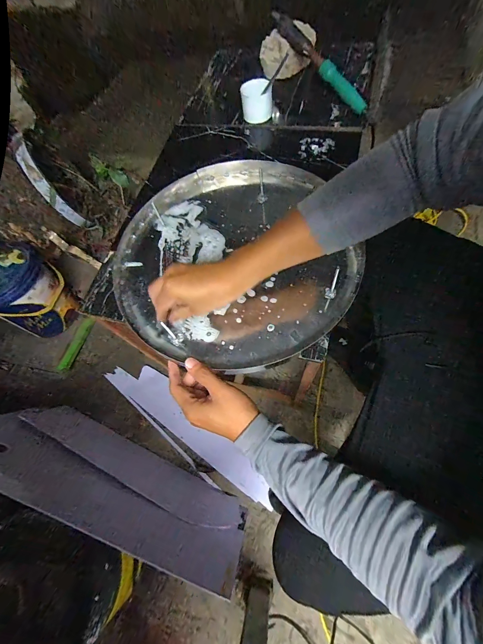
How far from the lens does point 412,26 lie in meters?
0.581

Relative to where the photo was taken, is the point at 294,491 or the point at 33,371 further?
the point at 33,371

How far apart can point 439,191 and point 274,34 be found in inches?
24.02

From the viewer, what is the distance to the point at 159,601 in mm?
756

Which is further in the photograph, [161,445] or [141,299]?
[161,445]

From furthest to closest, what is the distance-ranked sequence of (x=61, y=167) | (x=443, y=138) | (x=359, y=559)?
(x=61, y=167)
(x=359, y=559)
(x=443, y=138)

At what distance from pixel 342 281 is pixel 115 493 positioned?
731mm

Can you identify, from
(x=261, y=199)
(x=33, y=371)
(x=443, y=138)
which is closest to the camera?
(x=443, y=138)

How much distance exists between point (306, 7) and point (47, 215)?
94.8 cm

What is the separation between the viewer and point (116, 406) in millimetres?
993

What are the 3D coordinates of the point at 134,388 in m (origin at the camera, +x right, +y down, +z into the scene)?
(-0.388, 0.242, 1.010)

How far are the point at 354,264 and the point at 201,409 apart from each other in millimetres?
314

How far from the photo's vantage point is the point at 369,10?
22.09 inches

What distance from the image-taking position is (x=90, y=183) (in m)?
1.170

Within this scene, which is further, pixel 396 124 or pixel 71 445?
pixel 71 445

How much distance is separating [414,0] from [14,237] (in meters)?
1.189

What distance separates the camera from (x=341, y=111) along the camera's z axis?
22.93 inches

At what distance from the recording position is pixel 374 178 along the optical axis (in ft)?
0.983

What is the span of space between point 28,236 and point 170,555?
3.475 feet

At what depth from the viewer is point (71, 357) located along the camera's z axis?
3.236 feet

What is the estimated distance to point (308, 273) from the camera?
443 mm

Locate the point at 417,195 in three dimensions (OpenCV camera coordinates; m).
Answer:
(0.184, -0.132, 0.291)

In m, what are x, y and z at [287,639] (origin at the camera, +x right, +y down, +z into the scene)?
(0.118, 0.806, 0.707)
